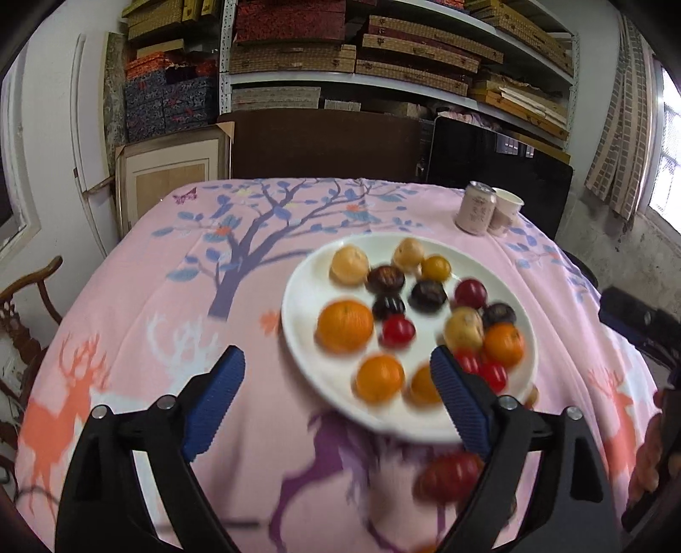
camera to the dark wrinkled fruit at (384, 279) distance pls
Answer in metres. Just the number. 0.272
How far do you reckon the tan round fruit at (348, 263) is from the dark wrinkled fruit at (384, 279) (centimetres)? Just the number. 4.0
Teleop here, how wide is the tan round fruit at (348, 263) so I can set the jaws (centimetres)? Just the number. 4.0
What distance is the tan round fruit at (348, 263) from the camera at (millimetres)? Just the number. 273
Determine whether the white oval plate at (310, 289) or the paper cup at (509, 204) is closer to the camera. white oval plate
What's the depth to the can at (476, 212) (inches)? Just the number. 16.4
